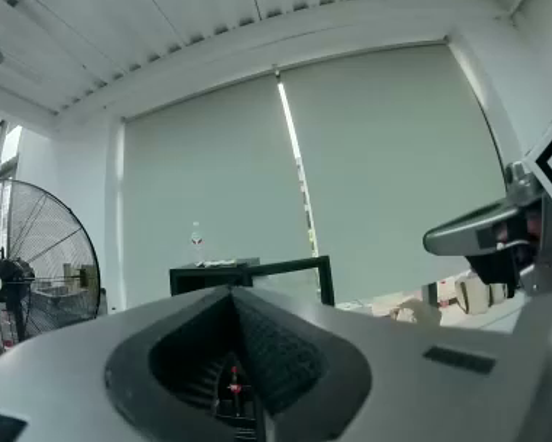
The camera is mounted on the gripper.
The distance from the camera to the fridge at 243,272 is 36 in.
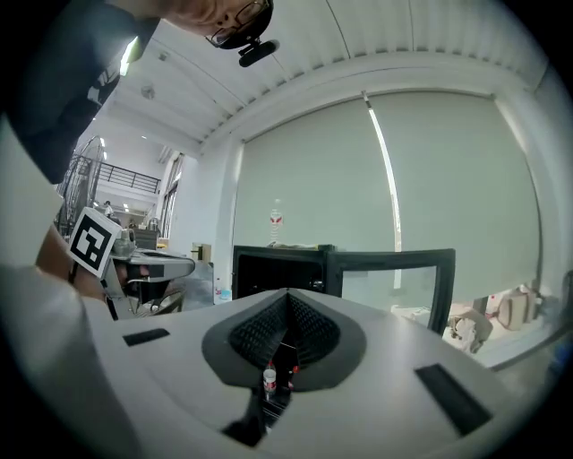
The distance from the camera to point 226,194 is 69 in.
